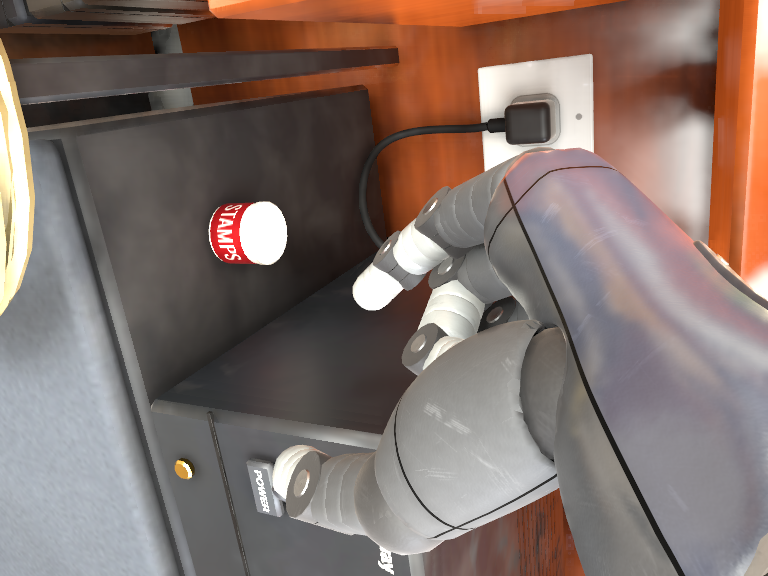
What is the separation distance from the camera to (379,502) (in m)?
0.121

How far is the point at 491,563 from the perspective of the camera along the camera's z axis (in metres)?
0.329

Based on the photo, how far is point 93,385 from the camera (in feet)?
0.920

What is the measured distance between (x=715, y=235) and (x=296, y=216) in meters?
0.239

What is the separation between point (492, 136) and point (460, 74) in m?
0.052

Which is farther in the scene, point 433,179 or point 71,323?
point 433,179

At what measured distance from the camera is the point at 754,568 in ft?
0.208

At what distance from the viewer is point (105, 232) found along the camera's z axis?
0.888ft

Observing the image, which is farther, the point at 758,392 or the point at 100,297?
the point at 100,297

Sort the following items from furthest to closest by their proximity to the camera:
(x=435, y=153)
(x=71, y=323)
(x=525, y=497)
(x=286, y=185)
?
(x=435, y=153) → (x=286, y=185) → (x=71, y=323) → (x=525, y=497)

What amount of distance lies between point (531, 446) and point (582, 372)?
16 mm

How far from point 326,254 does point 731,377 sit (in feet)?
1.219

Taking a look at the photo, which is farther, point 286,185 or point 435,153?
point 435,153

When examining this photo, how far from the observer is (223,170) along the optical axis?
0.337 metres

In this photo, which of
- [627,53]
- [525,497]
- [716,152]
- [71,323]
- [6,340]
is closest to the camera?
[525,497]

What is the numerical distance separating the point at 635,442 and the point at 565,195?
0.054 metres

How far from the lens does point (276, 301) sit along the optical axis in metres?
0.384

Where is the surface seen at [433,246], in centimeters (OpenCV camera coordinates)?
(1.5, -1.2, 18.5)

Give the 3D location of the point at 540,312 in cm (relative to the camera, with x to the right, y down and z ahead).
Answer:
(2.7, 0.4, 10.6)

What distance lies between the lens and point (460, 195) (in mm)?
163

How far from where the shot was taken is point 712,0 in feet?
1.271

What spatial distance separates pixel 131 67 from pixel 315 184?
17.4 cm

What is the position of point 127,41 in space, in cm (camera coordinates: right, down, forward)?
(-21.8, -21.0, 52.9)
